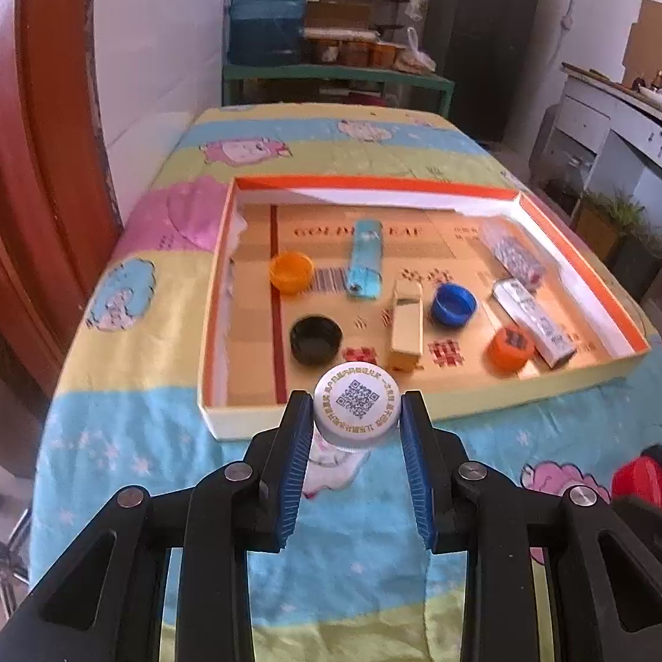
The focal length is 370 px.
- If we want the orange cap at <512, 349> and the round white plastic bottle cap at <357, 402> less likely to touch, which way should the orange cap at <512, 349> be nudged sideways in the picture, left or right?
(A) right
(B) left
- A
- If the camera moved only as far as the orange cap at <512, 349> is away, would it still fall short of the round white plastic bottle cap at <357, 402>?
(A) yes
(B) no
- B
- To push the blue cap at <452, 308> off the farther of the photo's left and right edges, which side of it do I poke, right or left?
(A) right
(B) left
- A
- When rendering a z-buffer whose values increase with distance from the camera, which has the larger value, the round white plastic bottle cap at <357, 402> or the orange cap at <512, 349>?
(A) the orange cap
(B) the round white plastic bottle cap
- A
